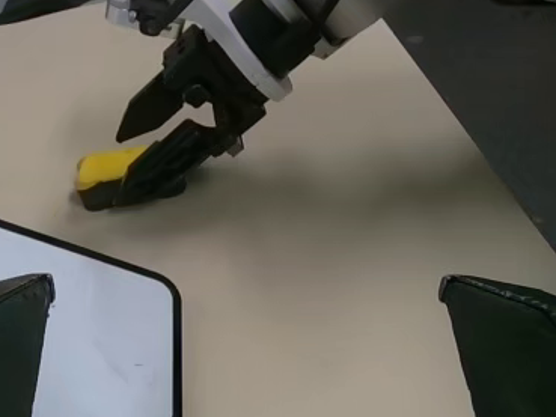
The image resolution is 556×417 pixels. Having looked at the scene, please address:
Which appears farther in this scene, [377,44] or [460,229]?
[377,44]

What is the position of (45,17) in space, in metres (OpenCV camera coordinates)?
(-0.248, -0.205, 0.620)

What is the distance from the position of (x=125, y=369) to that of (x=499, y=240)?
0.204 metres

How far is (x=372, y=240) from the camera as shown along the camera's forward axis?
0.328 m

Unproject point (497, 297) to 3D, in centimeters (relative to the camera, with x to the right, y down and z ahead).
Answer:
(3.2, 1.3, 9.1)

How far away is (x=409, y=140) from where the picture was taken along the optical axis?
15.45 inches

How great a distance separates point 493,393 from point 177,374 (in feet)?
0.619

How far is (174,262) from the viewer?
323 millimetres

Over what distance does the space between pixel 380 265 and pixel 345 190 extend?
0.062 m

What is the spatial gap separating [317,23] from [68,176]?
198 millimetres

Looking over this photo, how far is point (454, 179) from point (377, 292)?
0.327 ft

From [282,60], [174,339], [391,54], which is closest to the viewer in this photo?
[174,339]

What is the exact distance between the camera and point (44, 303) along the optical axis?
0.317 feet

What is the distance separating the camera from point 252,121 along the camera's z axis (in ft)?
1.134

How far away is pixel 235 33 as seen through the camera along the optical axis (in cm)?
31.0

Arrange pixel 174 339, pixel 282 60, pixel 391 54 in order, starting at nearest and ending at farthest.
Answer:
pixel 174 339
pixel 282 60
pixel 391 54

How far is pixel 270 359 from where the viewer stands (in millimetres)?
273

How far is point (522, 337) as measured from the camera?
8.4 cm

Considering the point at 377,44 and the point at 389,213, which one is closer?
the point at 389,213

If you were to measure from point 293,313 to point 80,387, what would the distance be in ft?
0.362

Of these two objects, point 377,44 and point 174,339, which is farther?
point 377,44

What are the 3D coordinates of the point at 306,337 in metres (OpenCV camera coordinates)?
(0.013, 0.061, 0.281)

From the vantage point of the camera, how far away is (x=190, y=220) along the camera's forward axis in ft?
1.147
